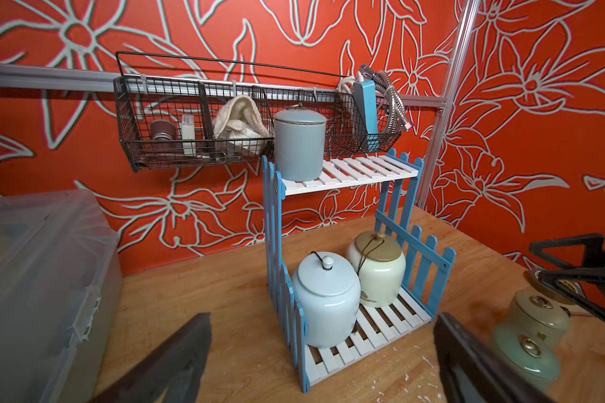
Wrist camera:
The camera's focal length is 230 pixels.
In the camera picture, the jaws need to travel toward the blue-grey canister at column 299, row 125 by going up.
I need to move sideways to line up with the blue-grey canister at column 299, row 125, and the move is 0.03 m to the left.
The distance from the camera to the blue-grey canister at column 299, row 125 is 0.31 m.
